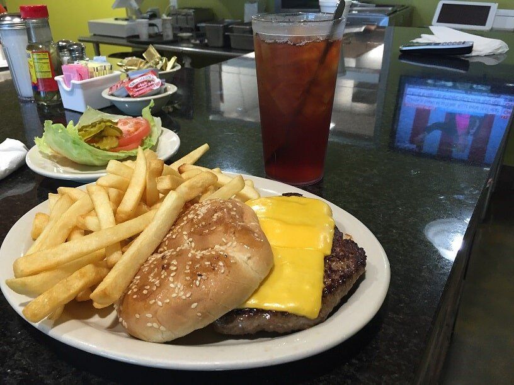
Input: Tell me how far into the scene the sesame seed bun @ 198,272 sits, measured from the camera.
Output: About 40.6 centimetres.
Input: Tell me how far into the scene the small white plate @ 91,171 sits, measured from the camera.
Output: About 61.2 centimetres.
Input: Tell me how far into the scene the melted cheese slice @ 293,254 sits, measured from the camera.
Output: About 43.2 centimetres.
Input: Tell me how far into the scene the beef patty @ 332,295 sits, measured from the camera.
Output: About 41.1 centimetres.
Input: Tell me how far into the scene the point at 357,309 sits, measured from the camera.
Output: About 40.1 centimetres.
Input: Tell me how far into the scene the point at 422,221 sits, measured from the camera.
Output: About 54.5 centimetres.
